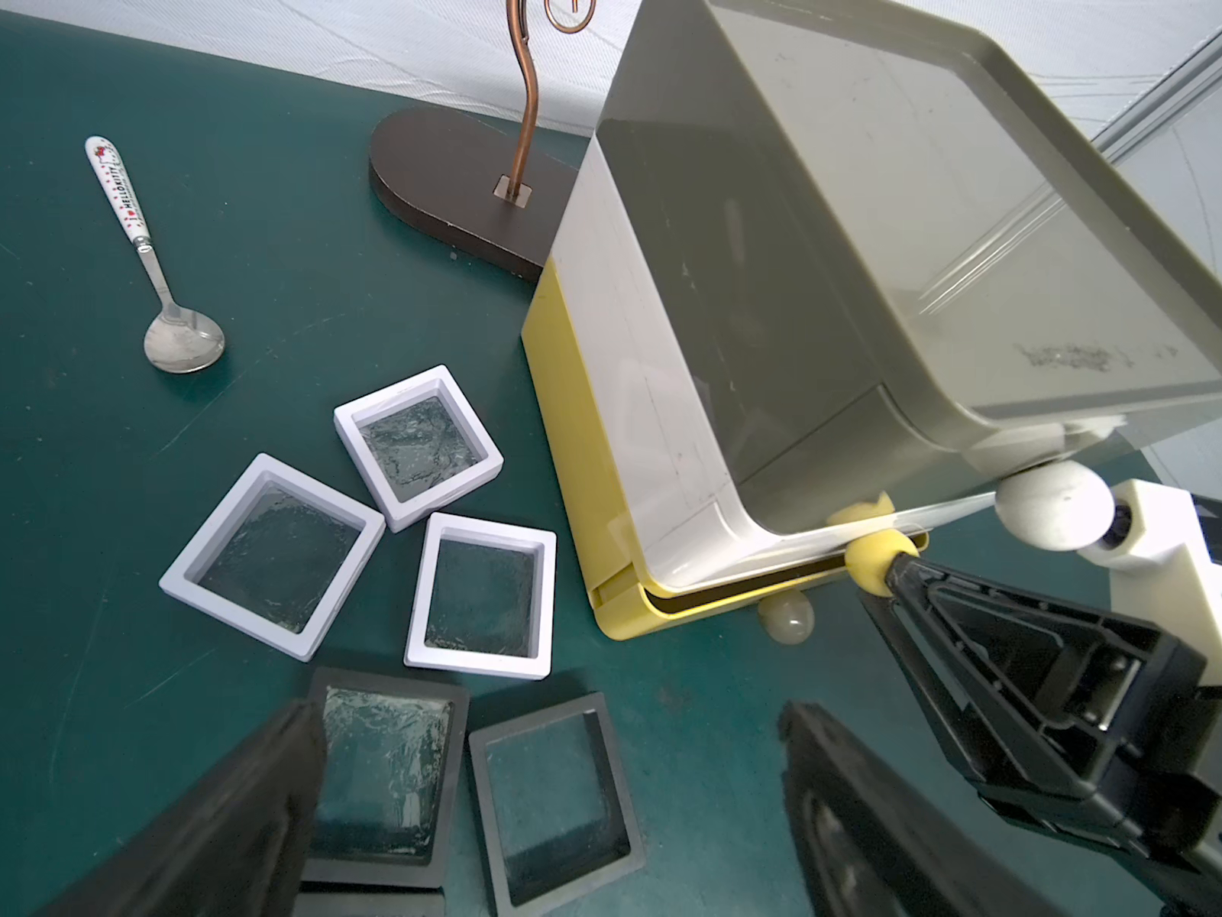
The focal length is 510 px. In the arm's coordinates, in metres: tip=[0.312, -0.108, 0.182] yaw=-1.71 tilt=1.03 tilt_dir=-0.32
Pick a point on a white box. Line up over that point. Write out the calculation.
White box: at (267, 472)
Spot straight below the gripper: (450, 753)
Error right in the picture ≈ -0.101 m
Error up in the picture ≈ 0.112 m
Picture right, in the arm's axes = (cos(yaw), sin(yaw)) = (cos(-1.71), sin(-1.71)) = (-0.139, -0.990)
Picture up, in the arm's axes = (-sin(yaw), cos(yaw)) = (0.990, -0.139)
Move = error right · picture right + error up · picture up = -0.101 · (-0.139, -0.990) + 0.112 · (0.990, -0.139) = (0.125, 0.084) m
Goal = tip + move = (0.312, -0.108) + (0.125, 0.084) = (0.437, -0.024) m
Length of the move = √(0.125² + 0.084²) = 0.151 m
Lined up to begin with (within 0.02 m)? 0.151 ≥ 0.02, so no
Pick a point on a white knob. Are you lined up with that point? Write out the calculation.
White knob: at (1052, 501)
Spot straight below the gripper: (450, 753)
Error right in the picture ≈ 0.168 m
Error up in the picture ≈ 0.065 m
Picture right, in the arm's axes = (cos(yaw), sin(yaw)) = (cos(-1.71), sin(-1.71)) = (-0.139, -0.990)
Picture up, in the arm's axes = (-sin(yaw), cos(yaw)) = (0.990, -0.139)
Move = error right · picture right + error up · picture up = 0.168 · (-0.139, -0.990) + 0.065 · (0.990, -0.139) = (0.041, -0.175) m
Goal = tip + move = (0.312, -0.108) + (0.041, -0.175) = (0.353, -0.283) m
Length of the move = √(0.041² + (-0.175)²) = 0.180 m
Lined up (within 0.02 m)? 0.180 ≥ 0.02, so no
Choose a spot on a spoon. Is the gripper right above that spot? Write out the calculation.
Spoon: at (181, 341)
Spot straight below the gripper: (450, 753)
Error right in the picture ≈ -0.158 m
Error up in the picture ≈ 0.175 m
Picture right, in the arm's axes = (cos(yaw), sin(yaw)) = (cos(-1.71), sin(-1.71)) = (-0.139, -0.990)
Picture up, in the arm's axes = (-sin(yaw), cos(yaw)) = (0.990, -0.139)
Move = error right · picture right + error up · picture up = -0.158 · (-0.139, -0.990) + 0.175 · (0.990, -0.139) = (0.195, 0.132) m
Goal = tip + move = (0.312, -0.108) + (0.195, 0.132) = (0.507, 0.024) m
Length of the move = √(0.195² + 0.132²) = 0.235 m
Lined up (within 0.02 m)? 0.235 ≥ 0.02, so no
